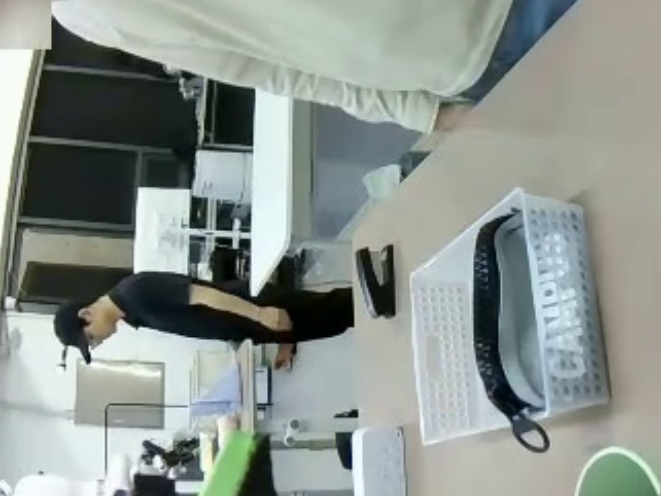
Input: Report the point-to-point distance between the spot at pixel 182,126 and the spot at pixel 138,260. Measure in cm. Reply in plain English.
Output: Looks like 183 cm.
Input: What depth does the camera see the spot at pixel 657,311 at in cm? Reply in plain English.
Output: 57 cm from the camera.
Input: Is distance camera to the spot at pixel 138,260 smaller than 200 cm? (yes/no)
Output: No.
